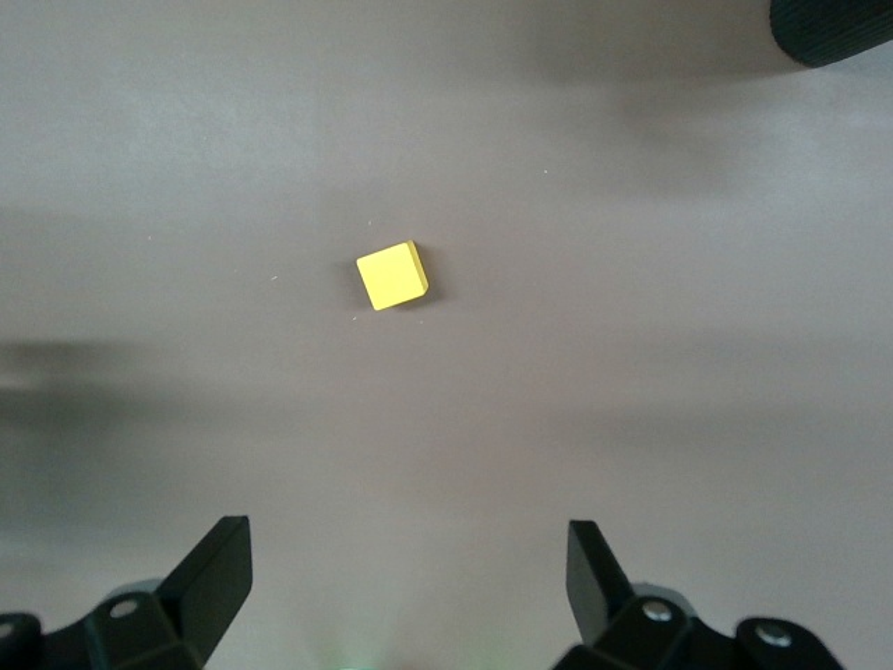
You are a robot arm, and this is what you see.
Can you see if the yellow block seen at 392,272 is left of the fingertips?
yep
